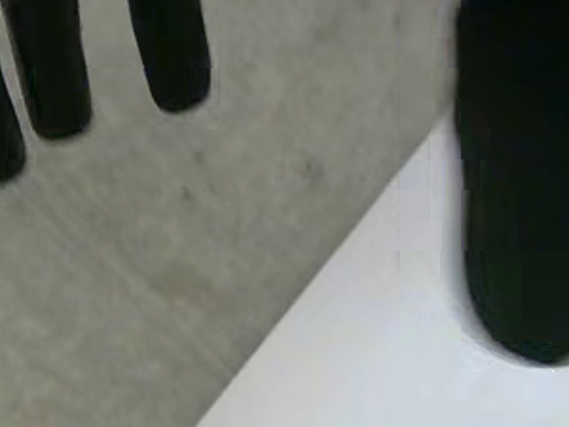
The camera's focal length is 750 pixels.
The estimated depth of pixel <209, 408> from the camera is 0.688 m.
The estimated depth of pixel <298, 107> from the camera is 0.776 m.
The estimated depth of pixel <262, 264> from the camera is 0.736 m.
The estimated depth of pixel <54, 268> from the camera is 0.640 m.
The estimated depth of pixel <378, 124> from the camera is 0.818 m.
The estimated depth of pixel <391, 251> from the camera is 0.684 m.
